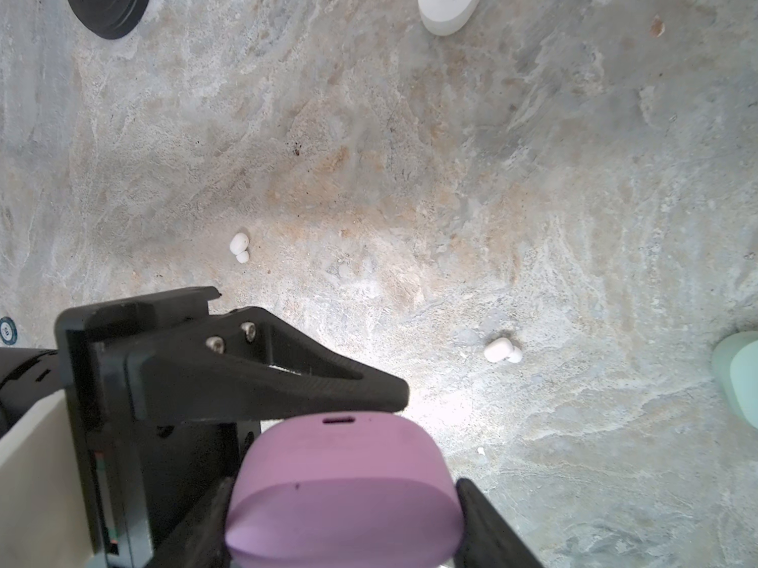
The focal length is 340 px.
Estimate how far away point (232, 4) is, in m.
0.316
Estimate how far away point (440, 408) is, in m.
0.300
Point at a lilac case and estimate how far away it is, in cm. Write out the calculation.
Pixel: (342, 482)
Edges: (231, 497), (459, 497)
Apparent size = 459 - 231 = 228 px
Actual size ≈ 5.4 cm
Distance = focal length · actual size / apparent size = 340 · 5.4 / 228 = 8.1 cm
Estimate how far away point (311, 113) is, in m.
0.304
